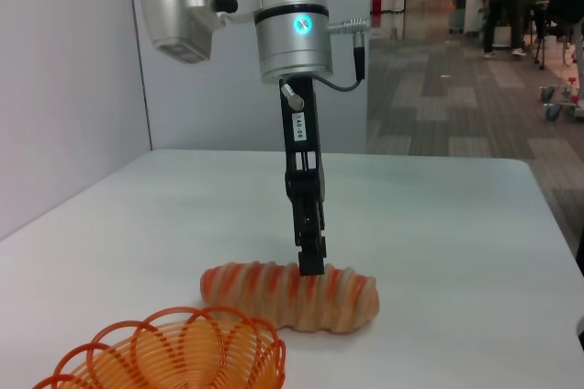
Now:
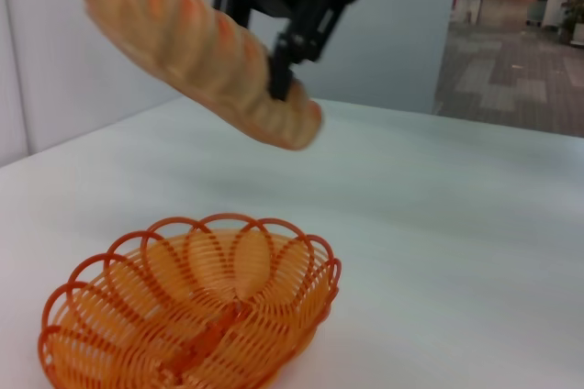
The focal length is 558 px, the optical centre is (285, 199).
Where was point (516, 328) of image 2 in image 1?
[459, 376]
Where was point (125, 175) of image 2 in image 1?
[68, 268]
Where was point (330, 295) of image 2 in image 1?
[278, 382]
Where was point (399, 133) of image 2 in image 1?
[336, 178]
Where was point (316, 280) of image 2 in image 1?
[265, 363]
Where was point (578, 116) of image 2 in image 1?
[508, 117]
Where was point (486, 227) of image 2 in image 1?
[423, 269]
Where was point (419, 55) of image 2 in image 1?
[345, 96]
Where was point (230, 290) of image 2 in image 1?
[183, 386]
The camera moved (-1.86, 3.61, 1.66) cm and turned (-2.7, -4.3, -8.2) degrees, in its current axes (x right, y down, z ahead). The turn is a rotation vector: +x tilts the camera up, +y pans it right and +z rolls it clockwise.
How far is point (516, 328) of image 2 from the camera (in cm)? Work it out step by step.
Match in image 1: (459, 376)
Lens distortion: small
With the camera's turn undone = (459, 376) rotated by (2.7, 4.3, 8.2) degrees = (477, 378)
Shift in y = 378 - 328 = 50 px
Pixels from centre = 378 - 199 = 179 px
Depth = (focal length * move down - pixels from centre * move ahead) / shift = (558 * 3.61 - 179 * 1.66) / 50 = (2014.38 - 297.14) / 50 = 1717.24 / 50 = 34.3 cm
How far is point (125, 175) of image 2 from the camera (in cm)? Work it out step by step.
Match in image 1: (68, 268)
Lens distortion: small
With the camera's turn undone = (68, 268) rotated by (2.7, 4.3, 8.2) degrees = (110, 212)
Shift in y = 212 - 175 = 37 px
Pixels from centre = 212 - 199 = 13 px
Depth = (focal length * move down - pixels from centre * move ahead) / shift = (558 * 3.61 - 13 * 1.66) / 37 = (2014.38 - 21.58) / 37 = 1992.8 / 37 = 53.9 cm
